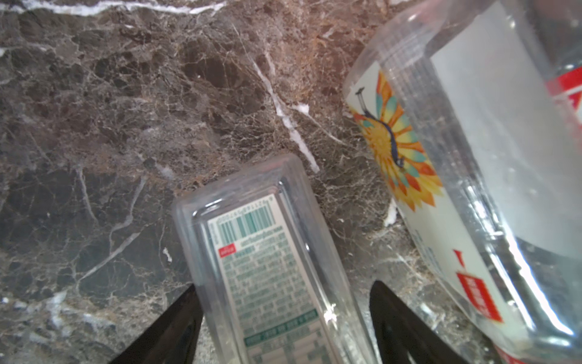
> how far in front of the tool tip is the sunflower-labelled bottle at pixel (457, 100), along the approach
1.3 centimeters
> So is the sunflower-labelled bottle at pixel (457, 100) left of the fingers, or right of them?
right
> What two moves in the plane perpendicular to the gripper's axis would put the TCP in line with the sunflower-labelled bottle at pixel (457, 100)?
6.1 centimeters to the right, 7.8 centimeters up
